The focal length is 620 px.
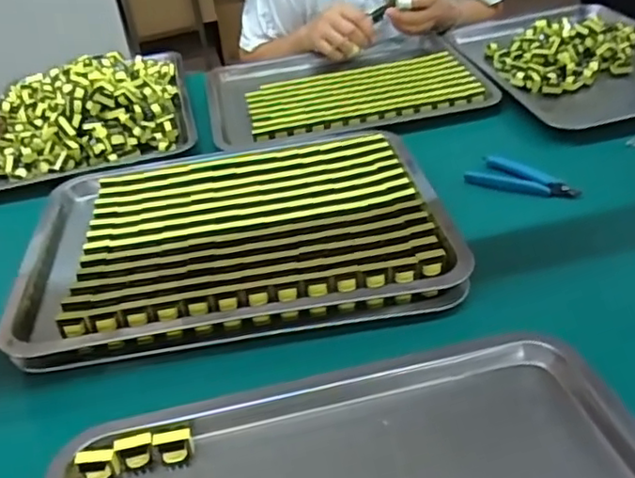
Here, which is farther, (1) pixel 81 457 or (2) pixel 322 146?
(2) pixel 322 146

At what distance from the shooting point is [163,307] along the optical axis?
49.9 centimetres

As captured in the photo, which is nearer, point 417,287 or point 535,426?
point 535,426

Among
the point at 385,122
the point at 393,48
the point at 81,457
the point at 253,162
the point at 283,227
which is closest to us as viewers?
the point at 81,457

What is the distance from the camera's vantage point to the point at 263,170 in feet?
2.20

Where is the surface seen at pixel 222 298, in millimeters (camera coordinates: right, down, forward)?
(-78, 49, 506)

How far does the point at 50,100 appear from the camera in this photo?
0.89 metres

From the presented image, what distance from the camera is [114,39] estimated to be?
2.59m

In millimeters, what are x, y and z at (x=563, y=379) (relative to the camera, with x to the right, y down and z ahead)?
(177, 101, 445)

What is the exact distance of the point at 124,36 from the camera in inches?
101.72

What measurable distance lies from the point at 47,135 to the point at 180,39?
1.98 meters

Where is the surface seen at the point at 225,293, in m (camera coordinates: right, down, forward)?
(-0.075, 0.044, 0.506)

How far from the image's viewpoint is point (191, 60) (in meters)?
2.71

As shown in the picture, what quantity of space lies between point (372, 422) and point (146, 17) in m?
2.46

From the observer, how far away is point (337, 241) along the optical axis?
0.55 m

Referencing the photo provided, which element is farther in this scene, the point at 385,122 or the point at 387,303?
the point at 385,122

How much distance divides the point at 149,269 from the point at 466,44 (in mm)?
695

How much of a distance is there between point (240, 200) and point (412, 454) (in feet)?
1.04

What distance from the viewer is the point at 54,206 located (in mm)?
656

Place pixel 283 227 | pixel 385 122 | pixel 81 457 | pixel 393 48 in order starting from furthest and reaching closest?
pixel 393 48 > pixel 385 122 > pixel 283 227 > pixel 81 457

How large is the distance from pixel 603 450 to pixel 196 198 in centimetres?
42.8

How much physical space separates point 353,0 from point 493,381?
81.5 cm

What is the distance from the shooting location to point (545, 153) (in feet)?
2.47
